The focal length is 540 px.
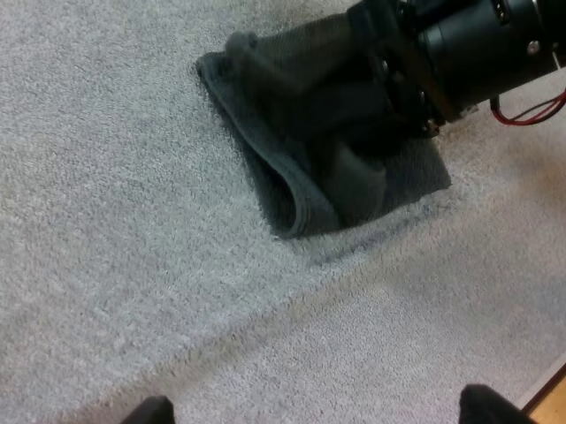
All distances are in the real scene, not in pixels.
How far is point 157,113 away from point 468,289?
0.232 meters

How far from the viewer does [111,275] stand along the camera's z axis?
0.870ft

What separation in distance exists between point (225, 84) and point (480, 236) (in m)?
0.209

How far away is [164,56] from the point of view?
0.320 m

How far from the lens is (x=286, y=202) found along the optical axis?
0.325 meters

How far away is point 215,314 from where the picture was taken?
282 millimetres

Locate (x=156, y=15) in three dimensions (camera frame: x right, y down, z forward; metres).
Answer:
(-0.083, -0.124, 0.327)

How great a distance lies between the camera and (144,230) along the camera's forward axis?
280mm

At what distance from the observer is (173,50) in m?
0.324

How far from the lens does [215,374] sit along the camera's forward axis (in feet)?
0.894

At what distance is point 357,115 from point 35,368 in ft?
0.646

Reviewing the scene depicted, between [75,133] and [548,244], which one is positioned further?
[548,244]

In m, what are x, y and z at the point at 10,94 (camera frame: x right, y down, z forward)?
(-0.142, -0.064, 0.272)

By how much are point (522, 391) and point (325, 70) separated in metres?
0.248

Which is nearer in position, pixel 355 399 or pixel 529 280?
pixel 355 399

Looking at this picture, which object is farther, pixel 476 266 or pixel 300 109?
pixel 476 266

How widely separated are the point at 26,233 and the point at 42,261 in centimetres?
1.5

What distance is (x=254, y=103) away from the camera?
1.067ft

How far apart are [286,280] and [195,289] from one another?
0.054 m

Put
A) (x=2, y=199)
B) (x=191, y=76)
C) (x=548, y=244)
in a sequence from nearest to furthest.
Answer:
(x=2, y=199)
(x=191, y=76)
(x=548, y=244)

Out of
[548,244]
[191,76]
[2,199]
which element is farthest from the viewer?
[548,244]

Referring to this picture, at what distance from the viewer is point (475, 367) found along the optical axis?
349 millimetres

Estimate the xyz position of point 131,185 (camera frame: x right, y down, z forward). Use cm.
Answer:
(-8.6, -1.9, 28.5)
